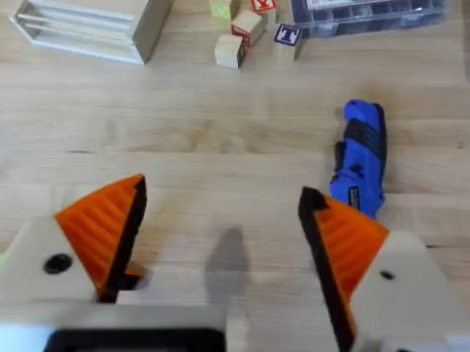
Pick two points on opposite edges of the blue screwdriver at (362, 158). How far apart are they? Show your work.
Actual size ~ 5.2 cm
Edge pixels: (335, 154), (385, 162)
Apparent size = sqrt((385 - 335)**2 + (162 - 154)**2) = 51 px
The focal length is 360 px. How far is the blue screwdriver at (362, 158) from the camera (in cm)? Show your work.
Distance from the camera = focal length * actual size / apparent size = 360 * 5.2 / 51 = 36.7 cm
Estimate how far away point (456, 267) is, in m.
0.369
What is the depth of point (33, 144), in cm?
47.1
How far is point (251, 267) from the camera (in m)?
0.391
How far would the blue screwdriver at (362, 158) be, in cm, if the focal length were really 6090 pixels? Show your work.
Distance from the camera = focal length * actual size / apparent size = 6090 * 5.2 / 51 = 620.9 cm
